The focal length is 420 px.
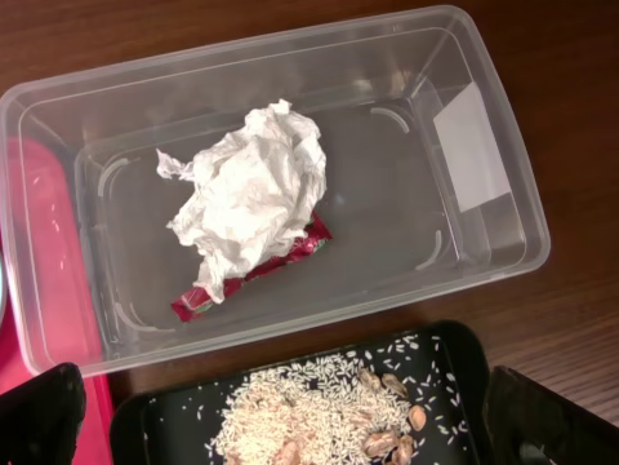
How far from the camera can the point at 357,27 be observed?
0.286 metres

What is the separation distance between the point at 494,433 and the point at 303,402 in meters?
0.250

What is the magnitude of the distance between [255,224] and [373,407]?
6.64 inches

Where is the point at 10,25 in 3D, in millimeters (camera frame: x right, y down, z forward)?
(-275, -191, 365)

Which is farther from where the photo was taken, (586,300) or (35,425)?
(586,300)

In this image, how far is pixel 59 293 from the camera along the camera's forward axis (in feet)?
0.856

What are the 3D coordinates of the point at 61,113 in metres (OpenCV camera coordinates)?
(-0.172, -0.083, 0.278)

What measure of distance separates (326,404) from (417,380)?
74mm

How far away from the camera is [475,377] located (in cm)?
32.2

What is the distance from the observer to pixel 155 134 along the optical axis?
34.4 centimetres

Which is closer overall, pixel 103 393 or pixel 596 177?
pixel 103 393

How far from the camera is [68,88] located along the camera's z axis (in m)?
0.259

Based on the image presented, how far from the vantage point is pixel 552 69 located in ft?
1.331

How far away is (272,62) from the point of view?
29.3 cm

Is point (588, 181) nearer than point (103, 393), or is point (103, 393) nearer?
point (103, 393)

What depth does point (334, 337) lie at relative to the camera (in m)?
0.339

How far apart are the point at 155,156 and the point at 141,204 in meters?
0.043

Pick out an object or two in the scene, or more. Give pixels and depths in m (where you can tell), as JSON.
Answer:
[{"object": "crumpled white napkin", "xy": [249, 187], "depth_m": 0.310}, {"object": "clear tub", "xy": [494, 154]}]
